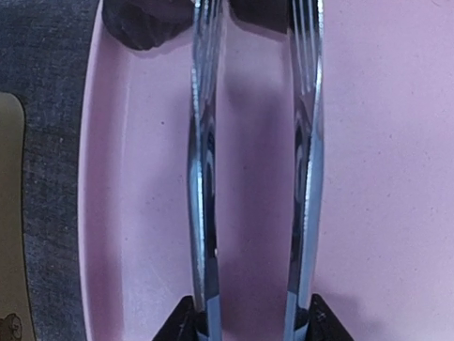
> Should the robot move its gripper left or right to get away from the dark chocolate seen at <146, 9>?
Right
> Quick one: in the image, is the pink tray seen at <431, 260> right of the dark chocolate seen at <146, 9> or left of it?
Right
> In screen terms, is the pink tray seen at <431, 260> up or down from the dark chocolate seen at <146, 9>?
Down
